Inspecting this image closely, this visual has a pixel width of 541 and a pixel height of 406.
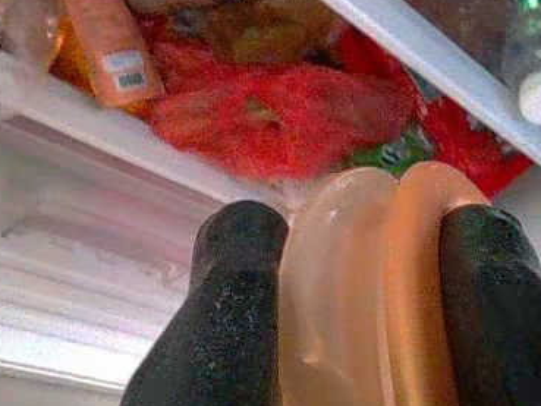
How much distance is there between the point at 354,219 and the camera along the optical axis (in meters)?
0.095

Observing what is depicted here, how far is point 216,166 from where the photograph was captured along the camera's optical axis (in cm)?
47.0

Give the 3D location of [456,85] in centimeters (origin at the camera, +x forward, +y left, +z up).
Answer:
(32.9, -10.5, 6.6)

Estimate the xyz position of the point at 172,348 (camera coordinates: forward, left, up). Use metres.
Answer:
(0.065, 0.011, -0.016)

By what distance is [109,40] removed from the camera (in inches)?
15.72

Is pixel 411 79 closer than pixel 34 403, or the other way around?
pixel 411 79

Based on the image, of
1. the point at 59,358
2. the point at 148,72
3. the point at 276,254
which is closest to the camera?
the point at 276,254

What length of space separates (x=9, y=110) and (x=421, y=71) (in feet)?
0.881

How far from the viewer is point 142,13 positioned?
0.435m

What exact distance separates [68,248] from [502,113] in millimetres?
484

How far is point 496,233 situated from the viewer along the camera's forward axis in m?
0.085

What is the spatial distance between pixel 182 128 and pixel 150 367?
393 millimetres

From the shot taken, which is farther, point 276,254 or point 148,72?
point 148,72

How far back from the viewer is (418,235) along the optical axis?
87 millimetres

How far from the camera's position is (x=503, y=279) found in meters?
0.073

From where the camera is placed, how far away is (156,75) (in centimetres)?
43.1

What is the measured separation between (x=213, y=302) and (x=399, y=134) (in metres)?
0.411

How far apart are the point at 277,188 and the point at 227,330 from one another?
15.85 inches

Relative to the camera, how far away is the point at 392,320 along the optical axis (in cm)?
7.4

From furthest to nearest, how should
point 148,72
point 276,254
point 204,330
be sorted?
point 148,72 > point 276,254 > point 204,330

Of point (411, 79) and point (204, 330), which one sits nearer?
point (204, 330)

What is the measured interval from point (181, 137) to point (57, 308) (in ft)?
0.985

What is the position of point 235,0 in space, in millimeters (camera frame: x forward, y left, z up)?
(439, 25, 148)
